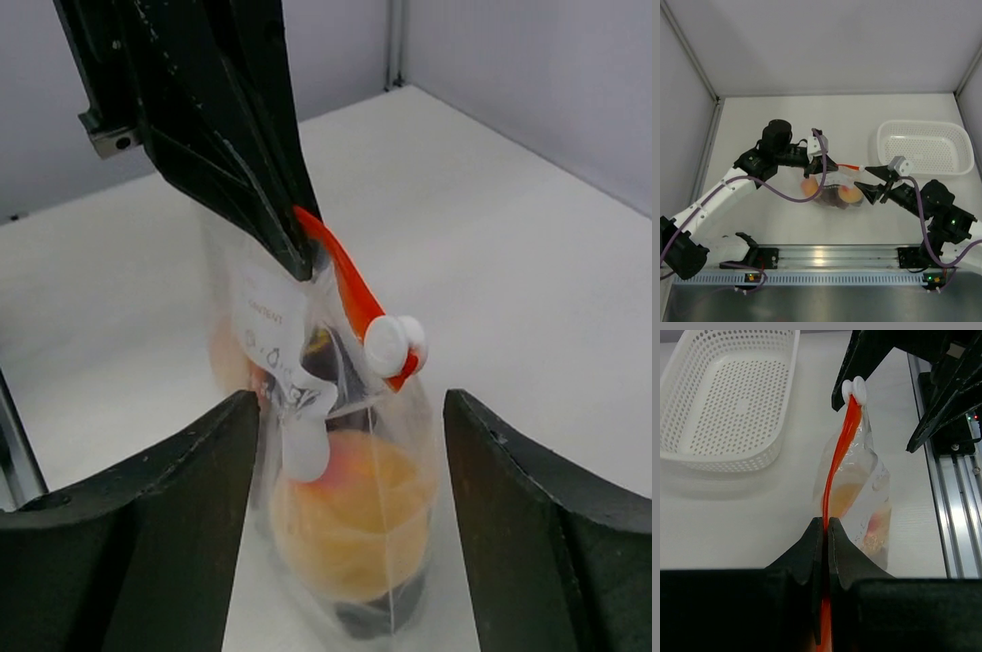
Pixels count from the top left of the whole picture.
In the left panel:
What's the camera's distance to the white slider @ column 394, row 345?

5.0in

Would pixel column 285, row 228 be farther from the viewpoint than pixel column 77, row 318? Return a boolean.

False

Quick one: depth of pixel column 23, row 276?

23.5in

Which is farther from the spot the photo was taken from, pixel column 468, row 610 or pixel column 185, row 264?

Pixel column 185, row 264

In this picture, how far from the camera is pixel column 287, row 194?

7.3in

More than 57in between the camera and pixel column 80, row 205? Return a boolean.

False

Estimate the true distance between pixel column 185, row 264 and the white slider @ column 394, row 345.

20.1in

